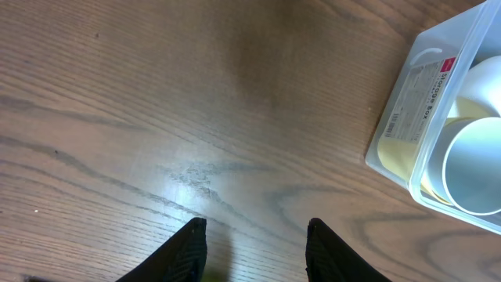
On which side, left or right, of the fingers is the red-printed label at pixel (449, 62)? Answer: Right, that's it.
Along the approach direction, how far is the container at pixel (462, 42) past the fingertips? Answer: Roughly 13.7 centimeters.
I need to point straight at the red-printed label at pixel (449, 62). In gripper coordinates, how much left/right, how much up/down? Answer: You'd move 15.6 centimeters right and 4.2 centimeters up.
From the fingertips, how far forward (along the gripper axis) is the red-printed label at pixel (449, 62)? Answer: Approx. 13.6 centimeters.
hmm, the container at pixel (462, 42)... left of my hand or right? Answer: The container at pixel (462, 42)? right.
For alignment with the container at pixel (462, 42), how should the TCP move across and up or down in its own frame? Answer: Move the gripper 16.1 centimeters right and 5.6 centimeters up.
